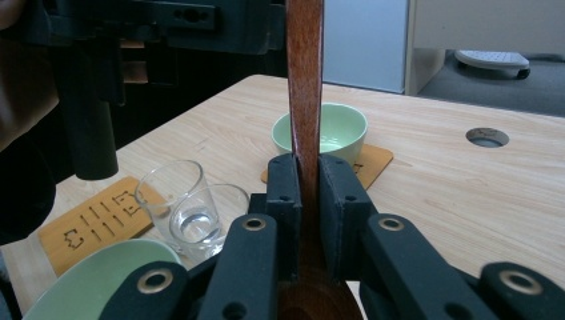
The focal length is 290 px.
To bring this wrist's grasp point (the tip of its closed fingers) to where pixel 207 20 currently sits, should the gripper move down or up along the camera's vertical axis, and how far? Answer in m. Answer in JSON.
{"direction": "up", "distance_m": 0.059}

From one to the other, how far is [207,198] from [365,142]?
0.255 meters

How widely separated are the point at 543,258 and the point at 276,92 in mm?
518

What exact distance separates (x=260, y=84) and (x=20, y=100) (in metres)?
0.556

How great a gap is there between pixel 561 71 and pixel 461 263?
79.24 inches

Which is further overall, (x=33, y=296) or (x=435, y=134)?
(x=435, y=134)

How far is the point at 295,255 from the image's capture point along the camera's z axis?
2.95 inches

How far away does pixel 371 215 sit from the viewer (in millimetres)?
76

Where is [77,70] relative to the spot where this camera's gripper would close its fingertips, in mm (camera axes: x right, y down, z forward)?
(-129, -60, 57)

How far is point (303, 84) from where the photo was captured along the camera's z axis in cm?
9.3

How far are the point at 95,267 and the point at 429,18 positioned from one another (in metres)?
1.578

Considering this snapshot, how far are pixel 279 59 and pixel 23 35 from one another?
1641mm

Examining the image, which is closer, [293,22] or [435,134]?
[293,22]

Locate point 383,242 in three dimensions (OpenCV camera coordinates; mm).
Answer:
(23, 18, 64)

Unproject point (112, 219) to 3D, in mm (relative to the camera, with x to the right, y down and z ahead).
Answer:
(-228, 80, 388)

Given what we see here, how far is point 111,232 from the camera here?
368mm

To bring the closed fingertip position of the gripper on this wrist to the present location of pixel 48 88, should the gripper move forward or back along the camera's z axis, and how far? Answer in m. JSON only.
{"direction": "forward", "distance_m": 0.078}

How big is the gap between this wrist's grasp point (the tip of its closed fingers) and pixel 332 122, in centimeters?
31.5

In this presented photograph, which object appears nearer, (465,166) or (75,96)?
(75,96)

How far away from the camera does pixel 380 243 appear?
0.211 ft

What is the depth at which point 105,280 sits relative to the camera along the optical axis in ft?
0.805

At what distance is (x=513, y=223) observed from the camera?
0.284 m

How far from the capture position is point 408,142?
1.373 feet

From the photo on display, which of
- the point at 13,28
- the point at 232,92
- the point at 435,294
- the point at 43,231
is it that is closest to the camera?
the point at 435,294

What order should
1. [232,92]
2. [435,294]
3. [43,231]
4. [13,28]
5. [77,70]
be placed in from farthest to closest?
[232,92] → [43,231] → [77,70] → [13,28] → [435,294]

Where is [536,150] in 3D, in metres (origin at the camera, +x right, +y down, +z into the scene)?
(0.318, -0.012, 0.359)

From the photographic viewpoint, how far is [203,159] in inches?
18.99
